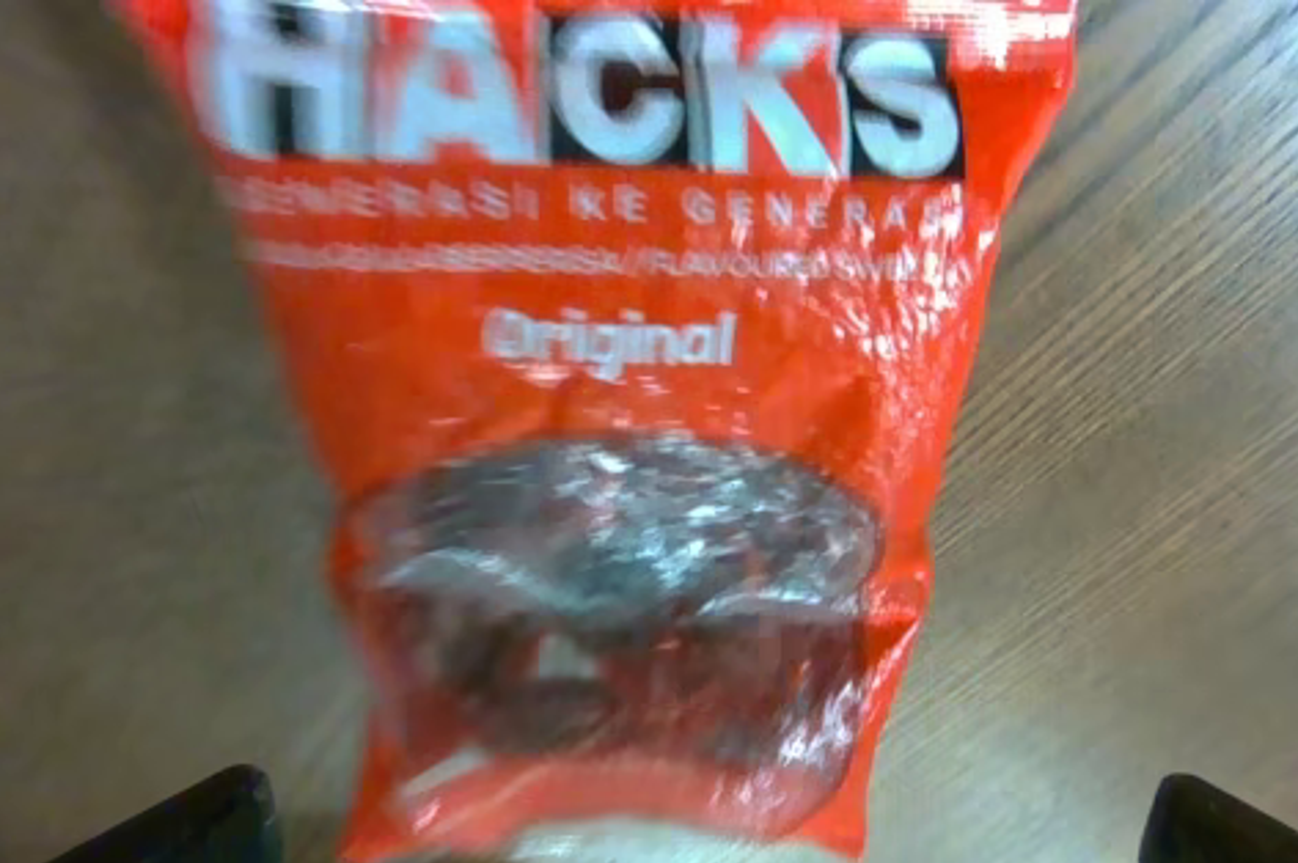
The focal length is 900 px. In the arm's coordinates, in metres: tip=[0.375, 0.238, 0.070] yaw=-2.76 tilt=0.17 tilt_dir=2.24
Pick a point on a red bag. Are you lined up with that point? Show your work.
Red bag: at (620, 218)
Where the gripper would land: (693, 571)
Error right in the picture ≈ -0.008 m
Error up in the picture ≈ 0.050 m
Picture right, in the arm's axes = (cos(yaw), sin(yaw)) = (cos(-2.76), sin(-2.76)) = (-0.928, -0.372)
Picture up, in the arm's axes = (-sin(yaw), cos(yaw)) = (0.372, -0.928)
Move = error right × picture right + error up × picture up = -0.008 × (-0.928, -0.372) + 0.050 × (0.372, -0.928) = (0.026, -0.043) m
Goal = tip + move = (0.375, 0.238) + (0.026, -0.043) = (0.401, 0.195) m
Distance to move = √(0.026² + (-0.043)²) = 0.050 m
Lined up (within 0.02 m)? 0.050 ≥ 0.02, so no
